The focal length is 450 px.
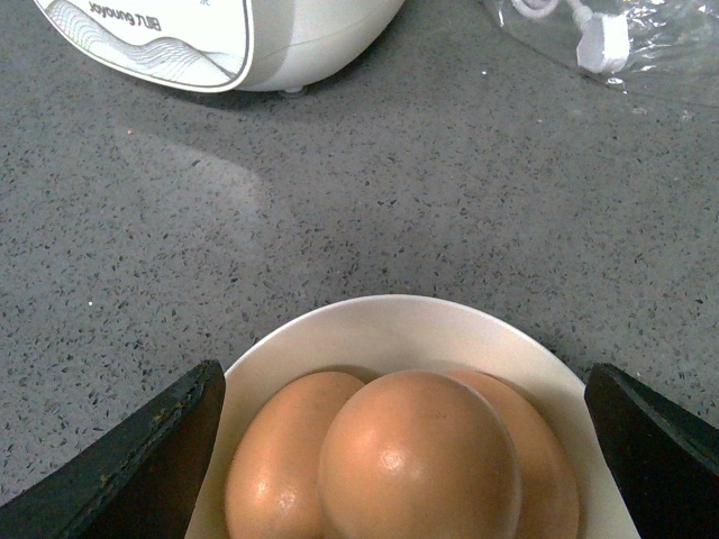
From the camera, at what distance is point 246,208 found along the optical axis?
0.733 feet

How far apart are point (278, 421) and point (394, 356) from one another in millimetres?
42

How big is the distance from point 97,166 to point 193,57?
0.264 ft

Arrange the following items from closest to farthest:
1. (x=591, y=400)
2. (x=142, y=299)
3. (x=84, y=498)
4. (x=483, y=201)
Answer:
(x=84, y=498) → (x=591, y=400) → (x=142, y=299) → (x=483, y=201)

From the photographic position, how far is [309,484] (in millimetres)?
112

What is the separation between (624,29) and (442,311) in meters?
0.241

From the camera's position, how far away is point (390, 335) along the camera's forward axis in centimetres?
14.0

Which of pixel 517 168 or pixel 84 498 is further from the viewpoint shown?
pixel 517 168

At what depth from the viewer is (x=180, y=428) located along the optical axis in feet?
0.271

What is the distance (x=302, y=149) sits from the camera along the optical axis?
24.8 cm

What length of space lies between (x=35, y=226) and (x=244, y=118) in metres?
0.124

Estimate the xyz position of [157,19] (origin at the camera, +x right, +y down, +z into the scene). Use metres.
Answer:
(-0.097, -0.123, 0.213)

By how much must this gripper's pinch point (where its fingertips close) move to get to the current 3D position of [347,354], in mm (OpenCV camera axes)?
(-12, 2, 38)

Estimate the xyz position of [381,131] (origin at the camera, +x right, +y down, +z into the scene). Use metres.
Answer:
(0.012, -0.082, 0.257)

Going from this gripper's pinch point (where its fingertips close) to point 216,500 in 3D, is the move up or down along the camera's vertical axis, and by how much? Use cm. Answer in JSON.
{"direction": "down", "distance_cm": 3.7}

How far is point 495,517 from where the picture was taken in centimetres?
7.7

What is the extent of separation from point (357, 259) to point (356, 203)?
35mm

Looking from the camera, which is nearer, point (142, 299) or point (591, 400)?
point (591, 400)

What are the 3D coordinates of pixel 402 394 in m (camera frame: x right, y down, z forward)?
(0.008, 0.022, 0.082)

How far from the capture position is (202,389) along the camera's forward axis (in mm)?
91

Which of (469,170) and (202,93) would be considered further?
(202,93)

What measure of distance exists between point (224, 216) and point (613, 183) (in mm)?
202

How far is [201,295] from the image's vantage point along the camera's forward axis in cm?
19.4

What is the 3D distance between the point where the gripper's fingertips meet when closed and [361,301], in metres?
0.039

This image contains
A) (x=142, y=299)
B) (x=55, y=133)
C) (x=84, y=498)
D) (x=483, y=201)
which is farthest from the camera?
(x=55, y=133)

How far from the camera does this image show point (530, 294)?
0.194 metres

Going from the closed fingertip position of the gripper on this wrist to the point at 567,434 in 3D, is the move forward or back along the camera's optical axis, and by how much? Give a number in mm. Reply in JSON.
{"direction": "forward", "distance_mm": 21}
